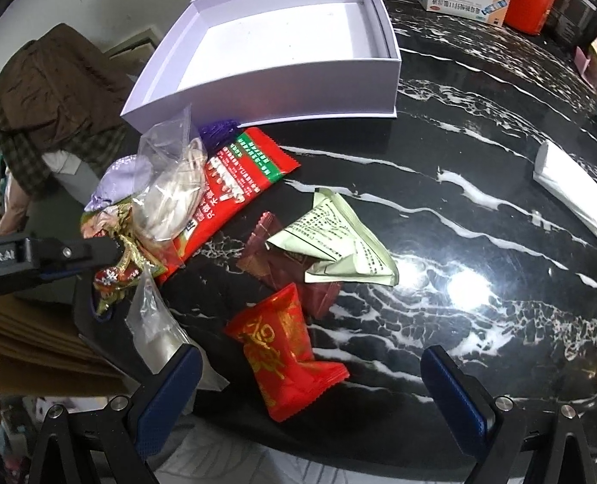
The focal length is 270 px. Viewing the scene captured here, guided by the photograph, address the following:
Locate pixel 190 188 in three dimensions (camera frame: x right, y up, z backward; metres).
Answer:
(-0.075, 0.038, -0.172)

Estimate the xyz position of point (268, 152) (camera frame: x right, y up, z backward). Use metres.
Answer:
(-0.022, 0.067, -0.189)

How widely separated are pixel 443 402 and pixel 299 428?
0.108 metres

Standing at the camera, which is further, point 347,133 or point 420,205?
point 347,133

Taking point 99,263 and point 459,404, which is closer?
point 459,404

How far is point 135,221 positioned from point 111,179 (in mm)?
60

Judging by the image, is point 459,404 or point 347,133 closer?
point 459,404

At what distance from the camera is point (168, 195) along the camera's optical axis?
169 millimetres

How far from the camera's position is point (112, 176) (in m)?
0.185

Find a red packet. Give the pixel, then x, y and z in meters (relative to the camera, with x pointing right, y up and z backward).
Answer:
(282, 353), at (-0.009, -0.057, -0.127)

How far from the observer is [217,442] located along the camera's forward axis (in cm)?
16.2

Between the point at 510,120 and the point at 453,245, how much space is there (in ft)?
0.469

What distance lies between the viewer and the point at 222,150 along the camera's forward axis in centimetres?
19.7

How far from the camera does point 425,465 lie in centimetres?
11.8

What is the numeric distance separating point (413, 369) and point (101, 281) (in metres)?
0.222

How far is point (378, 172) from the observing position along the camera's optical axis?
0.568 ft

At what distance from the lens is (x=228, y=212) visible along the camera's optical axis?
18.1 cm

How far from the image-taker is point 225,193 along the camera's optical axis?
0.185 m
